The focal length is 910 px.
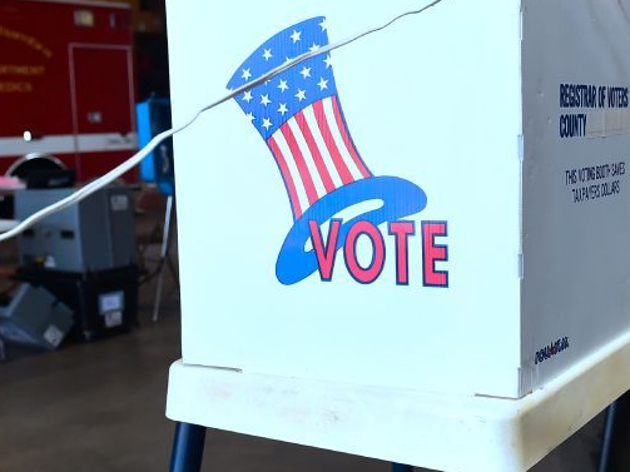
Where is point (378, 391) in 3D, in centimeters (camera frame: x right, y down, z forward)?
(7, 16, 94)

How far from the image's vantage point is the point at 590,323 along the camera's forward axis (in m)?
1.01

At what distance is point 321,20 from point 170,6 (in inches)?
7.9

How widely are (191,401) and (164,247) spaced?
5.16 metres

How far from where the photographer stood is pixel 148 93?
41.9 feet

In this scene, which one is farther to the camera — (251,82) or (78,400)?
(78,400)

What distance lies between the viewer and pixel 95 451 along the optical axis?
3571mm

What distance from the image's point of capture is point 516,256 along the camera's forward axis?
84 centimetres

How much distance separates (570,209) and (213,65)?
0.42 metres

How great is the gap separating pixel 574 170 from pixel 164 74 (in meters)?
12.2

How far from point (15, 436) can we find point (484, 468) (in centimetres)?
331

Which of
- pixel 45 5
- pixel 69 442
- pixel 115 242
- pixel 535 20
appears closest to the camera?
pixel 535 20

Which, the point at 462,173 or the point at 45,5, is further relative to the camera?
the point at 45,5

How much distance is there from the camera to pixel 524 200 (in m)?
0.83

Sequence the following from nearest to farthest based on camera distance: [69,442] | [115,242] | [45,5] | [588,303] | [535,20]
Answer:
[535,20], [588,303], [69,442], [115,242], [45,5]

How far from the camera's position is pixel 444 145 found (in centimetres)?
87

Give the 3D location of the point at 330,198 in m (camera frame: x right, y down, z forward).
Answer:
(0.02, -0.04, 0.95)

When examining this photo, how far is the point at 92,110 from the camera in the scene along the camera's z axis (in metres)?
9.63

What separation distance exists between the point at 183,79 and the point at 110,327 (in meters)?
4.68

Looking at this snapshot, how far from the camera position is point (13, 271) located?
587 cm

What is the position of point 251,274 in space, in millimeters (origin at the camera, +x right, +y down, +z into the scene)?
(-70, 43, 1014)

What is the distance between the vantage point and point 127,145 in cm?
1014

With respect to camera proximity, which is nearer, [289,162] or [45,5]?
[289,162]
